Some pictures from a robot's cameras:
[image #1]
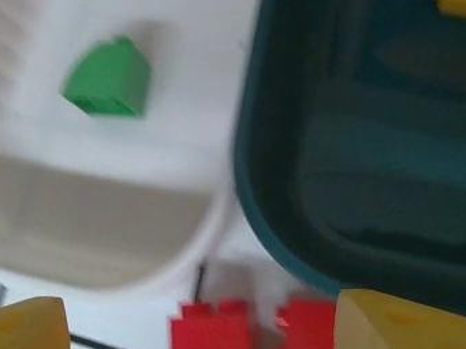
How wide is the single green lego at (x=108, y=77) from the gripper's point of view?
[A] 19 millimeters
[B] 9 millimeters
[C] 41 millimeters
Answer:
[C] 41 millimeters
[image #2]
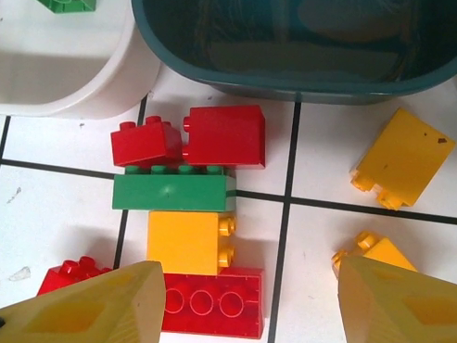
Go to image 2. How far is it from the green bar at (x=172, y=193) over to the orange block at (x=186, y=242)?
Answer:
27 millimeters
